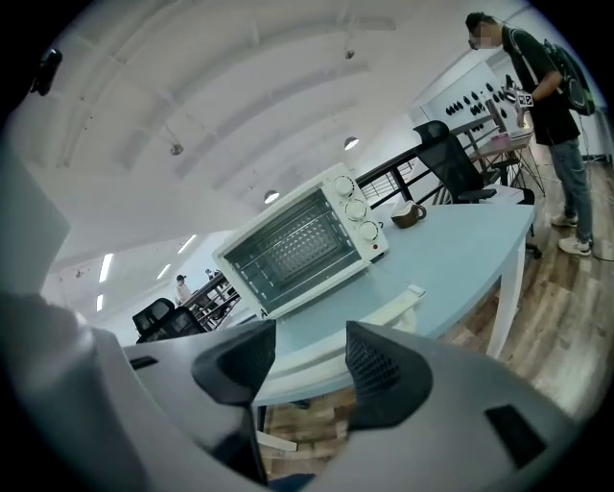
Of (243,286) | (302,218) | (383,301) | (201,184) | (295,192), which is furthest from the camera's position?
(201,184)

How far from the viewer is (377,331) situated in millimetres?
73

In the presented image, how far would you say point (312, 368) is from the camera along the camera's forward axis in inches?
7.01

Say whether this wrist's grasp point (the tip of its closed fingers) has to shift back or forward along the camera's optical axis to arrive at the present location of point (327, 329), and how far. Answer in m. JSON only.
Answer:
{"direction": "forward", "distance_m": 0.164}

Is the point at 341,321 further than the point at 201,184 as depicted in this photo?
No

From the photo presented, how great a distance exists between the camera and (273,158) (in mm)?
4081

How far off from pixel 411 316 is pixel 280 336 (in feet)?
0.994

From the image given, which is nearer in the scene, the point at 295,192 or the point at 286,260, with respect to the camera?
the point at 295,192

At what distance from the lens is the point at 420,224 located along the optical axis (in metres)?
0.405

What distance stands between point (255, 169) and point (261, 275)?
15.522ft

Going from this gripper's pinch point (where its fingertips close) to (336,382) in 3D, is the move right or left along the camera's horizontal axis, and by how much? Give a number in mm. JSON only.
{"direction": "right", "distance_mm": 45}

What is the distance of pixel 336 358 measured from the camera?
177mm

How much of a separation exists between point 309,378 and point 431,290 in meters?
0.239

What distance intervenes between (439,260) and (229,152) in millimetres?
4366

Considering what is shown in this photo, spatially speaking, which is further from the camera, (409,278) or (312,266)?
(312,266)

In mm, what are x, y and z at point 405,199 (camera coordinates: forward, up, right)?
(1022, 415, 775)

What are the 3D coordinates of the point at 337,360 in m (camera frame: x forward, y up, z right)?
(0.175, -0.156, 0.039)

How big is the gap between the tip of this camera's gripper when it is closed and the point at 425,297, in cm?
21.8

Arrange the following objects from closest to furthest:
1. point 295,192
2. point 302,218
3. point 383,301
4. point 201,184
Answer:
point 383,301 < point 295,192 < point 302,218 < point 201,184

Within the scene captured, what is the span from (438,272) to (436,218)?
265 millimetres

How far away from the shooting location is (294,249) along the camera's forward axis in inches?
24.33

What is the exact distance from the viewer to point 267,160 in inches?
159.33

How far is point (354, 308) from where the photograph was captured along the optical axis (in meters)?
0.280

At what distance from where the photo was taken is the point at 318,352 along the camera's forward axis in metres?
0.176

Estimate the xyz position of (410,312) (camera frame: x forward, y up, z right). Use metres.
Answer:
(0.154, -0.078, 0.126)

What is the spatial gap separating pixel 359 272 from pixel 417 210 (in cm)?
29.2

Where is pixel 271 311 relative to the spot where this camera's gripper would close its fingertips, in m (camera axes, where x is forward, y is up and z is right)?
(0.301, -0.130, -0.106)
